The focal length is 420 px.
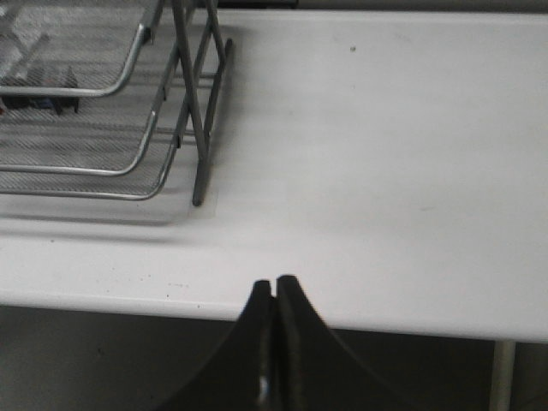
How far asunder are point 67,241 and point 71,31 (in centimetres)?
20.4

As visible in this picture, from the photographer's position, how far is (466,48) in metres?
0.590

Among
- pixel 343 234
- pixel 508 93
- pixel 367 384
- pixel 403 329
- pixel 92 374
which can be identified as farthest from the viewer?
pixel 92 374

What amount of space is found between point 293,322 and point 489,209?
0.415m

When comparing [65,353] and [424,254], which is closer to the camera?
[424,254]

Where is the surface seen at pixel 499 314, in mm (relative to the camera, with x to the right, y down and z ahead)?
(202, 105, 376)

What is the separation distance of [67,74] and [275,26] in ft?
1.231

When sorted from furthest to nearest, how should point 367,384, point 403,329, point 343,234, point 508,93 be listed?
1. point 508,93
2. point 343,234
3. point 403,329
4. point 367,384

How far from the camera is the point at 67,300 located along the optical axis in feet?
1.319

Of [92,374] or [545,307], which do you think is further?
[92,374]

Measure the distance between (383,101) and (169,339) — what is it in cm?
89.1

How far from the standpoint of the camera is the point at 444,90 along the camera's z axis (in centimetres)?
54.4

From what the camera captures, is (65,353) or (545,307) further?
(65,353)

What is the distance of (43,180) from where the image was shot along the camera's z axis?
436 millimetres

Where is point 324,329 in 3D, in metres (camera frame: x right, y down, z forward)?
(0.011, 0.027, 0.084)

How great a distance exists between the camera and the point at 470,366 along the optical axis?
1051mm

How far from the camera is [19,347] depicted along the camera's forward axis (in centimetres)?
116.2

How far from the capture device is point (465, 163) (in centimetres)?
47.5

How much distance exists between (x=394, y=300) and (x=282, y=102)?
28.5 cm

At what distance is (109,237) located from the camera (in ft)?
1.436

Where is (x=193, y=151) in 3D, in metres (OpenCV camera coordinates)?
(-0.093, -0.052, 0.500)

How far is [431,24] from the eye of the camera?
624 millimetres

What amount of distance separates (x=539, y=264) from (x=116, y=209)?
0.427m
